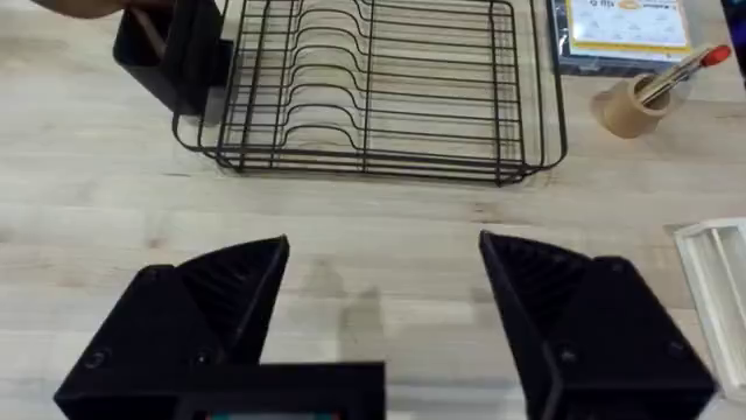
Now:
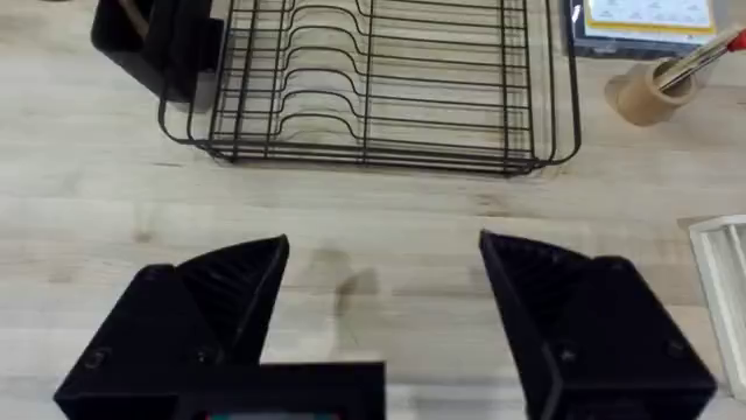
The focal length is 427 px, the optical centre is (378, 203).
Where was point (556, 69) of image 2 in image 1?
[544, 85]
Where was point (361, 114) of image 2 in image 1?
[362, 127]
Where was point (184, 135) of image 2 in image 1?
[195, 143]
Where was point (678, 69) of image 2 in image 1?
[657, 84]
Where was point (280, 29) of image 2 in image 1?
[285, 49]
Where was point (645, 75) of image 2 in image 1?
[627, 90]
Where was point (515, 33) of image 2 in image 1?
[505, 53]
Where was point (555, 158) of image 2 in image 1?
[544, 164]
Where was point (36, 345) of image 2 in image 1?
[46, 348]
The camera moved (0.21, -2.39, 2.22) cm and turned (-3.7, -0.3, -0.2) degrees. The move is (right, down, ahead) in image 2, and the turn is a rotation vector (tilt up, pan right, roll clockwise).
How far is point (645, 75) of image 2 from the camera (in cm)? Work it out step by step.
In image 1: (627, 90)
Lens distortion: small
With the camera's turn undone = (627, 90) rotated by (3.7, 0.3, 0.2) degrees = (635, 60)
Parallax in y = 60 - 75 = -15 px
Pixels from centre = 60 - 203 = -143 px
Depth = (focal length * move down - pixels from centre * move ahead) / parallax = (427 * (-2.39) - (-143) * 2.22) / (-15) = (-1020.53 - (-317.46)) / (-15) = -703.07 / (-15) = 46.9 cm
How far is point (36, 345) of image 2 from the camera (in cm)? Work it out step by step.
In image 1: (46, 348)
Lens distortion: small
With the camera's turn undone = (46, 348) rotated by (3.7, 0.3, 0.2) degrees = (55, 316)
Parallax in y = 316 - 345 = -29 px
Pixels from centre = 316 - 203 = 113 px
Depth = (focal length * move down - pixels from centre * move ahead) / parallax = (427 * (-2.39) - 113 * 2.22) / (-29) = (-1020.53 - 250.86) / (-29) = -1271.39 / (-29) = 43.8 cm
